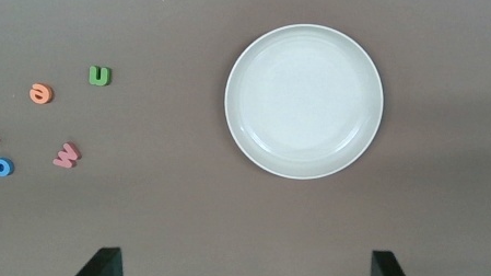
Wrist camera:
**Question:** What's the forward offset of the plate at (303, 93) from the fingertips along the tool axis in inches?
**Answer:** approx. 15.3 inches

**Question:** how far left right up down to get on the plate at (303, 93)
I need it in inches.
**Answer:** right by 1.8 inches and up by 1.2 inches

